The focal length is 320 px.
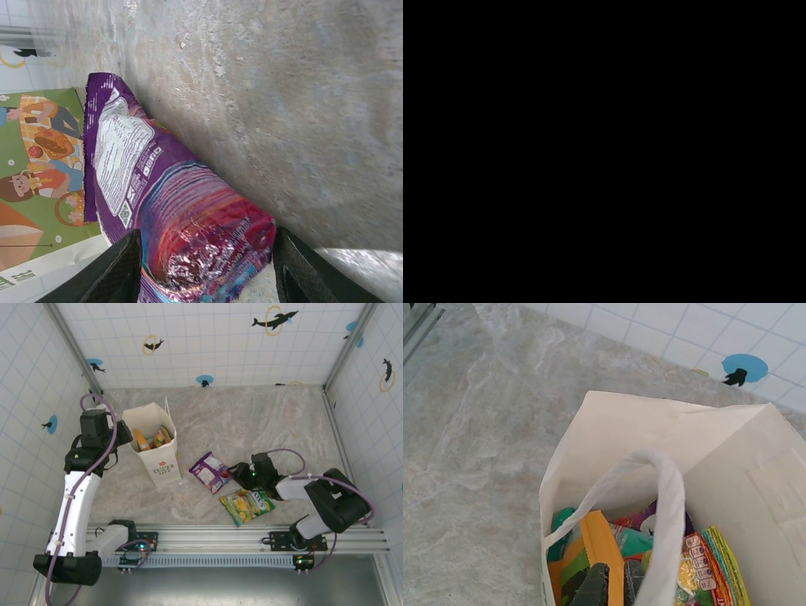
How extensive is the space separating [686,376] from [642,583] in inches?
21.89

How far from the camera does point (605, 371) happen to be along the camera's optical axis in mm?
532

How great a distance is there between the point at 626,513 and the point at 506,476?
6.55 inches

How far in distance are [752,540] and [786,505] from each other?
0.042m

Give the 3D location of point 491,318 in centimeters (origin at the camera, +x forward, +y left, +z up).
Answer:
(52.2, 18.3, 22.1)

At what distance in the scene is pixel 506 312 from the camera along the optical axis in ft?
1.759

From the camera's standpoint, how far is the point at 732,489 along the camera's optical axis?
23.9 cm

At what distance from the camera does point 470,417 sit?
42.6 cm

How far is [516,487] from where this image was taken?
1.300ft

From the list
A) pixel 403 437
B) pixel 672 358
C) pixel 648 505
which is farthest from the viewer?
pixel 672 358

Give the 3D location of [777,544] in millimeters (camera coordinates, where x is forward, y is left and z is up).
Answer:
(212, -121, -63)

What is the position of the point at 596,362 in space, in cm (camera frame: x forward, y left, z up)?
(53.7, 1.3, 15.4)

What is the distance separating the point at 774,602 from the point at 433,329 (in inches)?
21.46

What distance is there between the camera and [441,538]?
1.134ft

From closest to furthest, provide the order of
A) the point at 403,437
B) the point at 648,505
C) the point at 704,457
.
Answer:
the point at 704,457 → the point at 648,505 → the point at 403,437

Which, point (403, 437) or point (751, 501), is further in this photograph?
point (403, 437)

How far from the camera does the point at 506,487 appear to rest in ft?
1.289

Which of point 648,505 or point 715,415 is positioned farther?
point 648,505

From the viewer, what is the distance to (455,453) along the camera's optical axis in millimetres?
397

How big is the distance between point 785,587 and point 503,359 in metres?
0.460

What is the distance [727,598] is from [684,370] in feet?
1.485

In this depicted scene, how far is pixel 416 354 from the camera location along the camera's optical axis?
17.76 inches

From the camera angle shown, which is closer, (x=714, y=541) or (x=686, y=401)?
(x=714, y=541)
